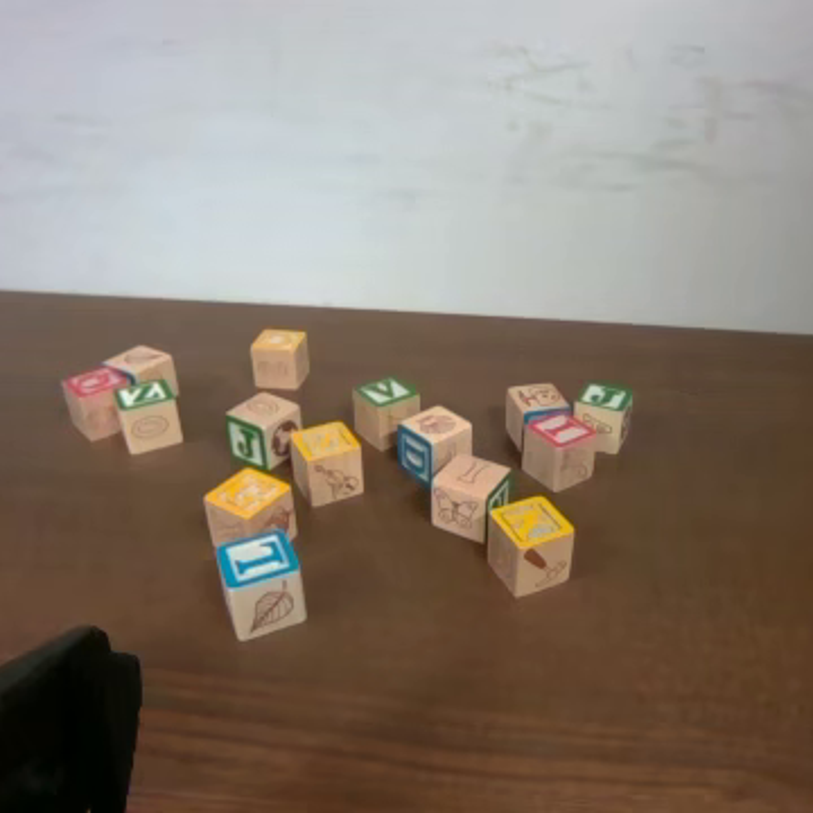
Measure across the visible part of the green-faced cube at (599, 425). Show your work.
Real span ~ 4.1 cm
Edge pixels: (596, 451), (606, 384)
Apparent span = sqrt((606 - 596)**2 + (451 - 384)**2) = 68 px
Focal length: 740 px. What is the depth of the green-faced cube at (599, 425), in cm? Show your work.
Distance from the camera = focal length * real span / apparent span = 740 * 4.1 / 68 = 44.6 cm
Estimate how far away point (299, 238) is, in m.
0.600
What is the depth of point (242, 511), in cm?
33.9
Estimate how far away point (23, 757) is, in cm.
7.2
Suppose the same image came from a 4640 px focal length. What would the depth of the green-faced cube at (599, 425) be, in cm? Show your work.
Distance from the camera = focal length * real span / apparent span = 4640 * 4.1 / 68 = 279.8 cm
